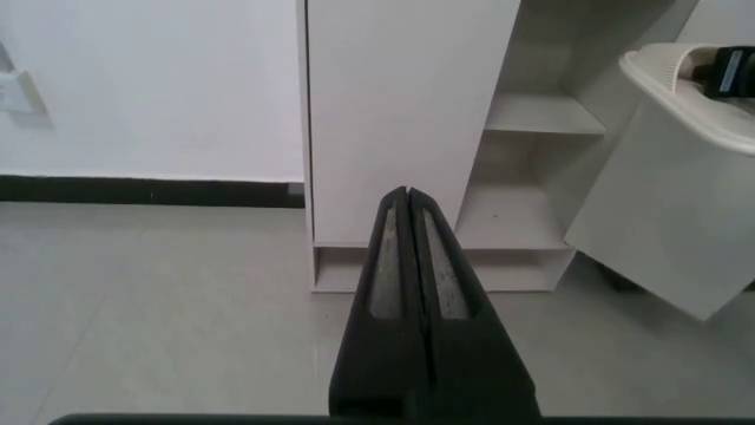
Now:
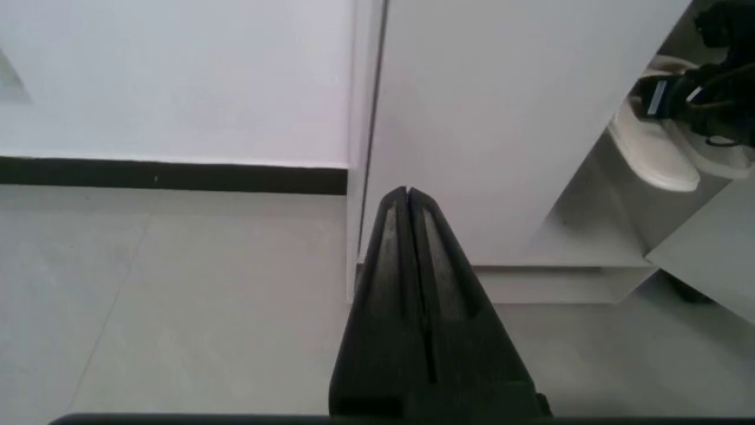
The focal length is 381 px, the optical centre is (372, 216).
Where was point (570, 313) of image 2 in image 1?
[510, 297]
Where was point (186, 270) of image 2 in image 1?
[174, 267]
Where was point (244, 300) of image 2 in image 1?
[223, 289]
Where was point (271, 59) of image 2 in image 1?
[248, 91]
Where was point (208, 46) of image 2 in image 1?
[197, 81]
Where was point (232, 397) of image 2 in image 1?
[208, 364]
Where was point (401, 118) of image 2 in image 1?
[332, 113]
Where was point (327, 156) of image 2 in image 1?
[296, 171]
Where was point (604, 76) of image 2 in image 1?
[473, 78]
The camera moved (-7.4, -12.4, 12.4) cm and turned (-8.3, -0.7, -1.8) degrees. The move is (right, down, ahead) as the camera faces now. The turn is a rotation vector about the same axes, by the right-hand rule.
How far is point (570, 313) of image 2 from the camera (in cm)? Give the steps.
In image 1: (510, 297)
Lens distortion: small
Without the rotation = (510, 297) rotated by (8.3, 0.7, 1.8) degrees = (511, 245)
Shift in y = 245 - 313 = -68 px
Pixels from centre = 245 - 216 = 29 px
Depth = (focal length * move down - pixels from centre * move ahead) / shift = (381 * (-12.4) - 29 * 12.4) / (-68) = (-4724.4 - 359.6) / (-68) = -5084 / (-68) = 74.8 cm
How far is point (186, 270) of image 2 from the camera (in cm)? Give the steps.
In image 1: (174, 267)
Lens distortion: small
Without the rotation = (174, 267) rotated by (8.3, 0.7, 1.8) degrees = (181, 205)
Shift in y = 205 - 270 = -65 px
Pixels from centre = 205 - 216 = -11 px
Depth = (focal length * move down - pixels from centre * move ahead) / shift = (381 * (-12.4) - (-11) * 12.4) / (-65) = (-4724.4 - (-136.4)) / (-65) = -4588 / (-65) = 70.6 cm
